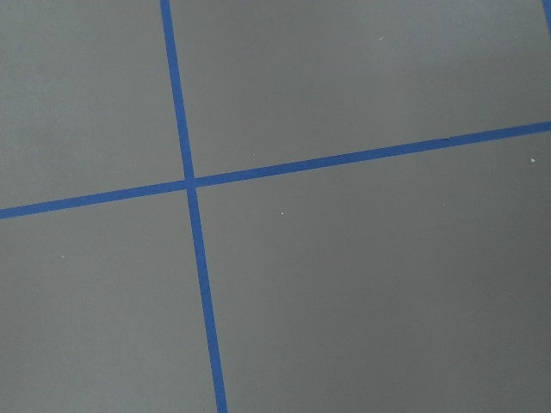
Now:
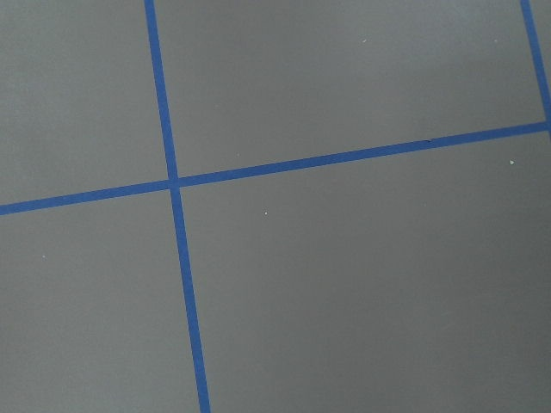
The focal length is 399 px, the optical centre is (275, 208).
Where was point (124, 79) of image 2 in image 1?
[140, 80]
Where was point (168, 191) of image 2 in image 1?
[184, 191]
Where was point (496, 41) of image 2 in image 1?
[516, 37]
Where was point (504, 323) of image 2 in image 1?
[526, 325]
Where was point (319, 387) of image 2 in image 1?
[336, 388]
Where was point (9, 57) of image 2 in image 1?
[28, 59]
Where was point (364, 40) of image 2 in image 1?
[381, 38]
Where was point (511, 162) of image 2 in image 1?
[532, 160]
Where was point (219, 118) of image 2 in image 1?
[235, 118]
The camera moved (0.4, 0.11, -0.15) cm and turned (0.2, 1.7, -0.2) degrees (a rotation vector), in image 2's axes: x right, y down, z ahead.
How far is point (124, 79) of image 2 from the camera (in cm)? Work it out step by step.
Same point in image 1: (140, 80)
Lens distortion: small
Without the rotation = (140, 80) rotated by (-0.2, -1.7, 0.2) degrees = (127, 80)
Parallax in x = 127 − 124 = 3 px, too small to triangulate
Depth by eye ≈ 42.0 cm
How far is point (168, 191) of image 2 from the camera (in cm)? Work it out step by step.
Same point in image 1: (184, 191)
Lens distortion: small
Without the rotation = (184, 191) rotated by (-0.2, -1.7, 0.2) degrees = (172, 192)
Parallax in x = 172 − 168 = 4 px, too small to triangulate
Depth by eye ≈ 41.2 cm
